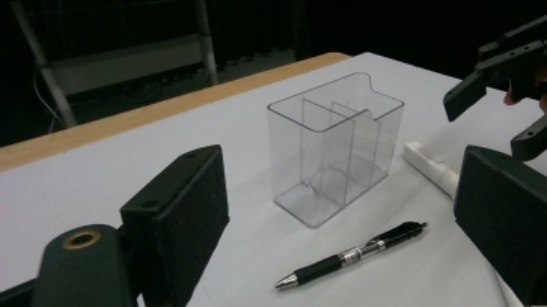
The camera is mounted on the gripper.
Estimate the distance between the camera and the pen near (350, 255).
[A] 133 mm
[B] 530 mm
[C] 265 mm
C

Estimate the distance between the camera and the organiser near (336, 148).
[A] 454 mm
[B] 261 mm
B

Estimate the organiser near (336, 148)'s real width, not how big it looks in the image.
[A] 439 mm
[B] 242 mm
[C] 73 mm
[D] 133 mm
D

